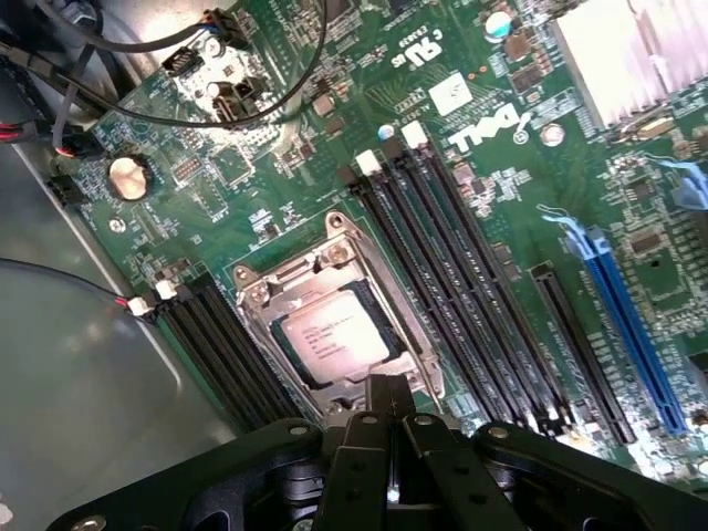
Q: Between pixel (485, 445) and pixel (488, 407), what's closest to the camera?
A: Pixel (485, 445).
Q: Can you tell how far pixel (270, 190) is from the camera?
A: About 7.8 inches.
Q: What is the depth value of pixel (96, 292)?
A: About 8.5 inches.
